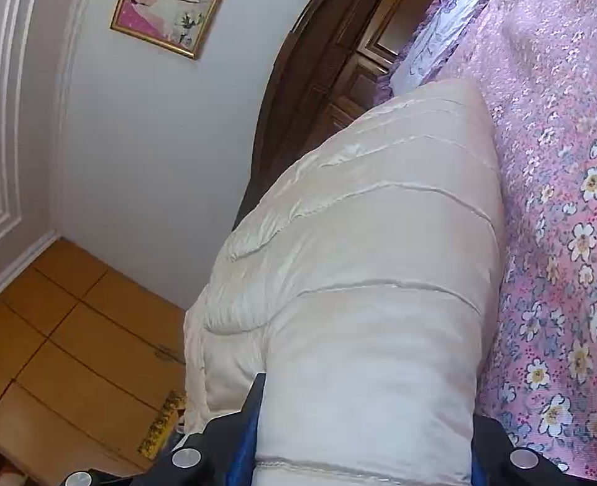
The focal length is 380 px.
Operator: In this picture, how far from the camera is point (287,126) in inches?
Robot: 69.6 in.
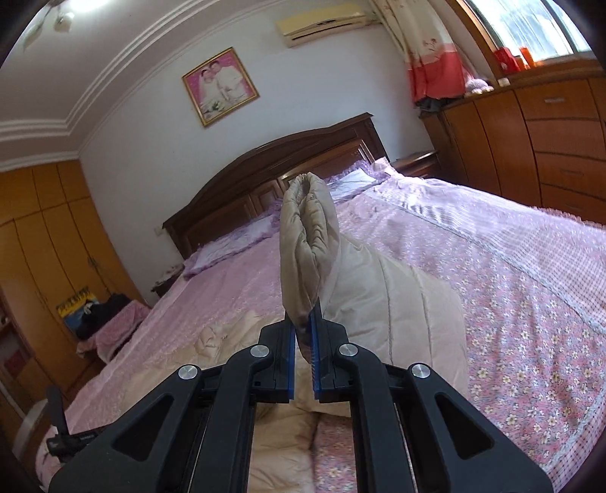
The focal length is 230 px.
Operator: In this picture, how far from the camera is point (461,289) in inches?
Robot: 10.9 in.
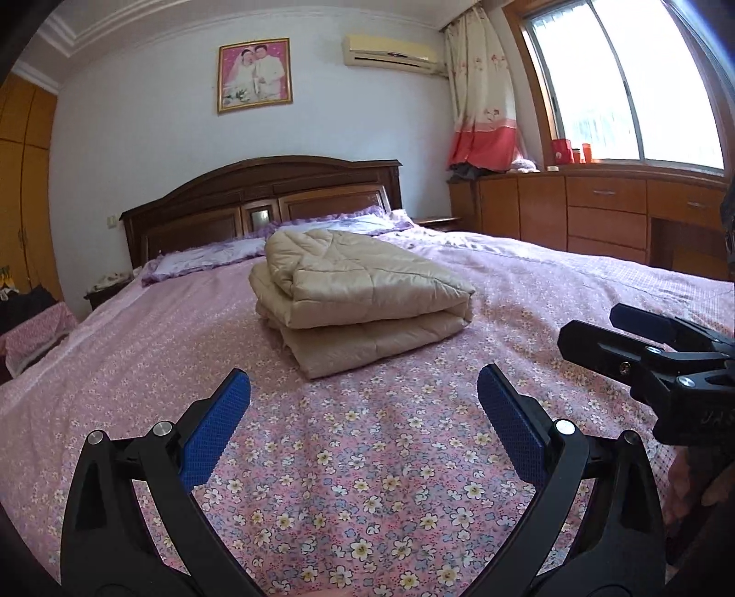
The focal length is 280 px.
Operator: In this picture, how far from the camera is point (301,113) in inches?
Robot: 66.5 in.
